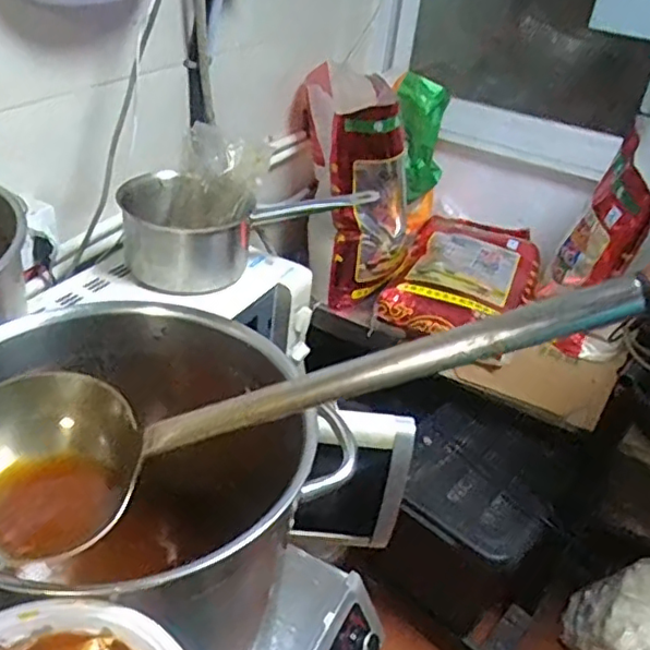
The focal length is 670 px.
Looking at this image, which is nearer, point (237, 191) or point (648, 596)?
point (237, 191)

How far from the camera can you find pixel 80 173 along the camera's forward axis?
1.176 metres

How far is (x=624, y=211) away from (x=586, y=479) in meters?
0.692

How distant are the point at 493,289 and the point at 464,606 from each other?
80.4cm

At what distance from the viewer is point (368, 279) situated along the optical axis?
5.885 ft

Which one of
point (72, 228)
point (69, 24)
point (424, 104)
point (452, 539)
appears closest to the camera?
point (69, 24)

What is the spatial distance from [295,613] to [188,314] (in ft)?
1.130

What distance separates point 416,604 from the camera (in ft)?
5.286

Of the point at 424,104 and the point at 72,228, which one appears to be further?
the point at 424,104

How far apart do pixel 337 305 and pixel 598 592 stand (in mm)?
963

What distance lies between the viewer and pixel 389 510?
919 mm

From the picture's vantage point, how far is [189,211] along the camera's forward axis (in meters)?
1.100

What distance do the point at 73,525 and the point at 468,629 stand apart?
55.74 inches

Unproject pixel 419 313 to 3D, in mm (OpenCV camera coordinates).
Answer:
(237, -29, 1683)

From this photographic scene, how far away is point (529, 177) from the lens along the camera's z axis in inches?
77.59

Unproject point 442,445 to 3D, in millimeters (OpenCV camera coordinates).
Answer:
(278, 286, 1587)

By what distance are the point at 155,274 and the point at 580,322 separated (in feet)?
2.498

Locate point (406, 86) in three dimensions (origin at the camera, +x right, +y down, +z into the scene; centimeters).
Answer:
(19.5, -57.3, 161.0)

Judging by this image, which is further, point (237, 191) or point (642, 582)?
point (642, 582)

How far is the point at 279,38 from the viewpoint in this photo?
1.494 metres

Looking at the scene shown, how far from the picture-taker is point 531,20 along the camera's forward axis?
1.809 meters

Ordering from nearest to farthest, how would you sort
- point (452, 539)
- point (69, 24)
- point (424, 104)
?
1. point (69, 24)
2. point (452, 539)
3. point (424, 104)

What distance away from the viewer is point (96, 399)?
0.434 m
